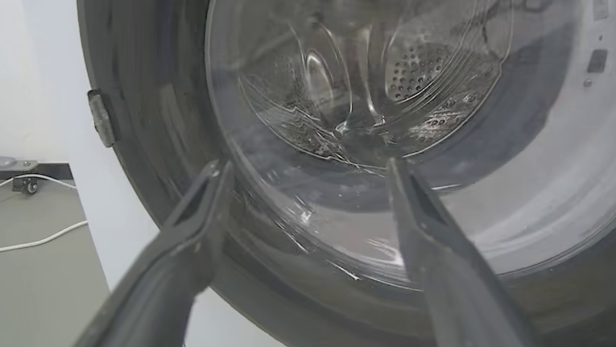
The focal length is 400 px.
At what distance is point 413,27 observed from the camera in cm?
37.3

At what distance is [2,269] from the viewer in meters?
0.83

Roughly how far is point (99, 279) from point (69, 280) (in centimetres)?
6.2

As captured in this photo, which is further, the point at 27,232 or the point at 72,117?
the point at 27,232

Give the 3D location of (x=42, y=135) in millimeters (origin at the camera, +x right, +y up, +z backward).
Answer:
(-695, 99, -1029)

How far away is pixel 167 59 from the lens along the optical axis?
12.69 inches

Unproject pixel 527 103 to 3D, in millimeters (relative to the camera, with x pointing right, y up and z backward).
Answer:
(215, 69, -375)

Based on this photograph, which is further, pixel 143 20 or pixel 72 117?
pixel 72 117

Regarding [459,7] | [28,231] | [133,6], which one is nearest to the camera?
[133,6]

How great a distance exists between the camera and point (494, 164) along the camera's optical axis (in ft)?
1.31

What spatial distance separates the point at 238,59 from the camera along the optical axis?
1.201 feet

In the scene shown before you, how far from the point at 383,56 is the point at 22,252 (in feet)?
2.91

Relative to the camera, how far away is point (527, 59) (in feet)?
1.18

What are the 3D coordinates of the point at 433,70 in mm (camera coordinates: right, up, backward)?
(129, 106, -396)

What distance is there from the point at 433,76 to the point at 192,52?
239 mm

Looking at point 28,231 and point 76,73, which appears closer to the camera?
point 76,73

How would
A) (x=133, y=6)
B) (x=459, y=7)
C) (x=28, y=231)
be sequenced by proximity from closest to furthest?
(x=133, y=6), (x=459, y=7), (x=28, y=231)

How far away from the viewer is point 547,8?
1.080 feet

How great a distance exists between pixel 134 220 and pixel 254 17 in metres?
0.24

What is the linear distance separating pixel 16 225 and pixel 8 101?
31.1cm

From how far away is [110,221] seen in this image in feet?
1.40

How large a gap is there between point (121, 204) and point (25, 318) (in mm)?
491

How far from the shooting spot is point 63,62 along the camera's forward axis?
0.33m
